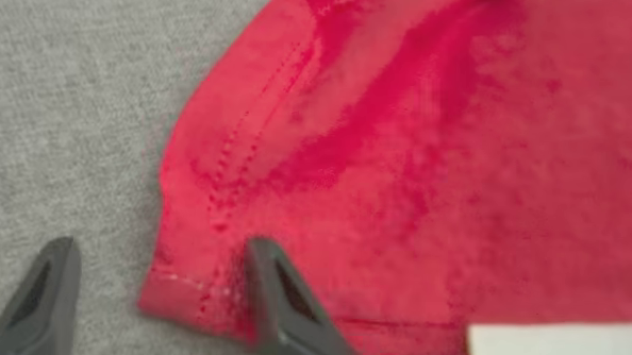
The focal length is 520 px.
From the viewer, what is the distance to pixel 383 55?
12.9 centimetres

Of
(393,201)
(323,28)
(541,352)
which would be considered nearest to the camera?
(541,352)

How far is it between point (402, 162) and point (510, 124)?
0.023 metres

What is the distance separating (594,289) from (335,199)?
0.048 m

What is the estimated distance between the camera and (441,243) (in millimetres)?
114

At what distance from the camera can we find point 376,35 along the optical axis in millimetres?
132

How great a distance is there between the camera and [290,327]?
0.270 ft

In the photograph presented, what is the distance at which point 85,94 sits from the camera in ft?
0.363

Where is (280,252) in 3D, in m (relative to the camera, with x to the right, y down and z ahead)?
(-0.006, 0.014, 0.098)

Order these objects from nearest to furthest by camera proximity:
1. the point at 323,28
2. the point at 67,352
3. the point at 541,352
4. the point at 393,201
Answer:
the point at 67,352 → the point at 541,352 → the point at 393,201 → the point at 323,28

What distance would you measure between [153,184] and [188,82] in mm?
32

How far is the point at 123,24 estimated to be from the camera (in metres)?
0.127

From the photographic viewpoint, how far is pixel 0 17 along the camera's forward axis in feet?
0.362

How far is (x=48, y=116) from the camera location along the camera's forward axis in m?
0.103

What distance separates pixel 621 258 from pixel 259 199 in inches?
2.60

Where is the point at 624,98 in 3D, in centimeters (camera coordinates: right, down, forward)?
(6.0, -1.6, 12.2)

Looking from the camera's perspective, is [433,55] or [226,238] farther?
[433,55]

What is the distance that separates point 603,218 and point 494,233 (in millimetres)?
18

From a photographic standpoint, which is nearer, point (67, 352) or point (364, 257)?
point (67, 352)

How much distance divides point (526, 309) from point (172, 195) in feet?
0.227

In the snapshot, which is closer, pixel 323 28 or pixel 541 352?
pixel 541 352

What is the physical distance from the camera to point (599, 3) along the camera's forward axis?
0.443ft

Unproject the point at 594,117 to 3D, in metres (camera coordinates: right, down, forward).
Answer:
(0.054, -0.012, 0.121)
